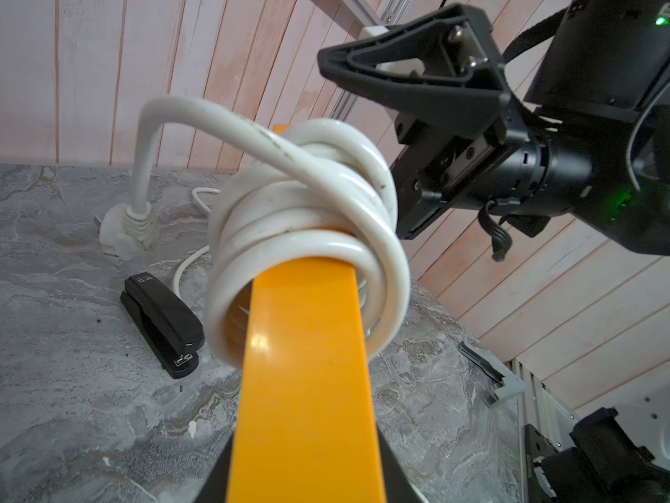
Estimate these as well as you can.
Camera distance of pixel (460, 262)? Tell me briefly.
0.745 meters or so.
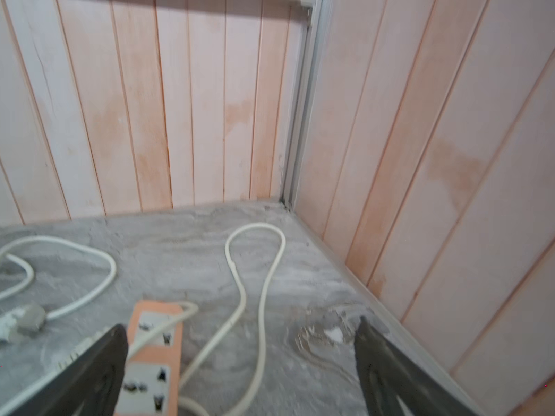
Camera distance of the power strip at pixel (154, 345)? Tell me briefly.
0.185 meters or so.
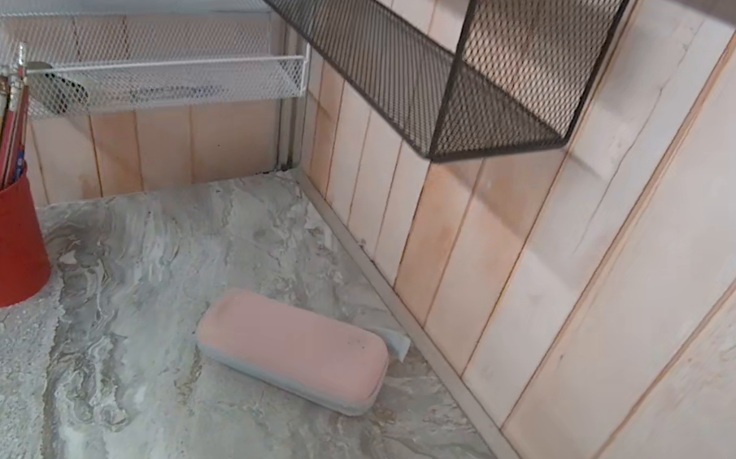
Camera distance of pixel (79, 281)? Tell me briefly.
0.547 meters or so.
